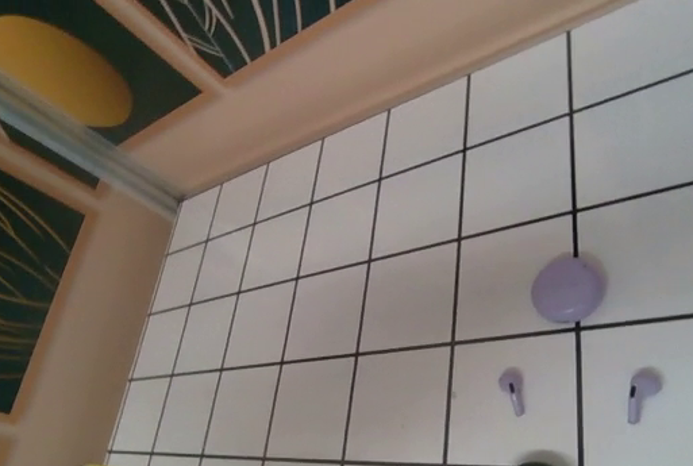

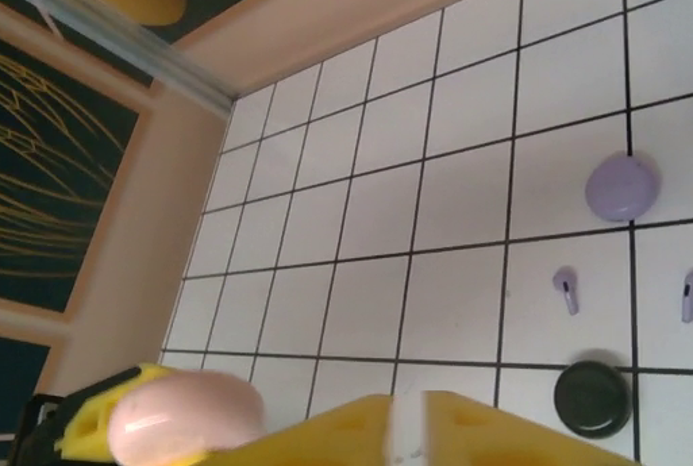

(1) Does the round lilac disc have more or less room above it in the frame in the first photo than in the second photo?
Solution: more
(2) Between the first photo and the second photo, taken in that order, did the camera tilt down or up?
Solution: down
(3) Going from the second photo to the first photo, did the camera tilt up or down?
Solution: up
